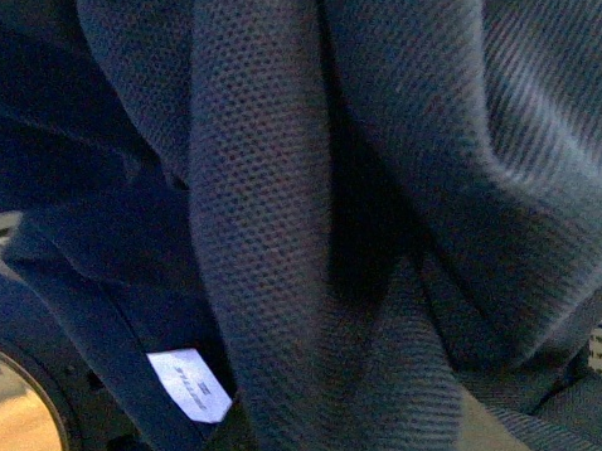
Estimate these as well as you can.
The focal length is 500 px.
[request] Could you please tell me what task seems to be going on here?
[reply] Handling laundry or fabric
[request] So how far away from us is the white label seen at (190, 383) in this picture in m? Digits only.
[reply] 0.200
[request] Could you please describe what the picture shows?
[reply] Dark blue textured cloth fills most of the view, with a white printed tag and part of a round, dark-rimmed tan shape at the lower left.
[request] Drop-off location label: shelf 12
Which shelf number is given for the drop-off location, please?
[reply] Shelf 12
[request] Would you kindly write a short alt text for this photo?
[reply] Close-up of dark navy fabric hanging in folds, with a small white tag at the lower left.
